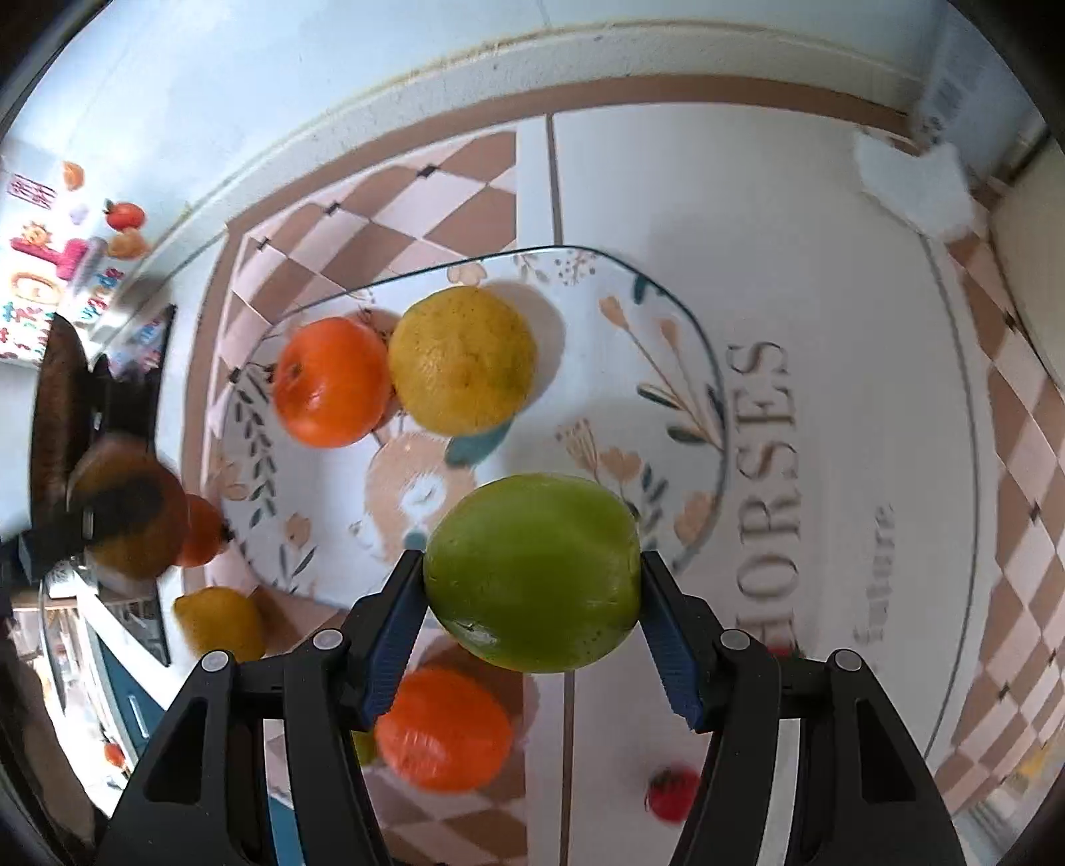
How wide does the hand have to open to take the yellow citrus fruit, in cm? Answer in JSON.
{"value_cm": 5.2}

Which sits in front relative to the camera, the red cherry tomato or the green apple? Answer in JSON.
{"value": "green apple"}

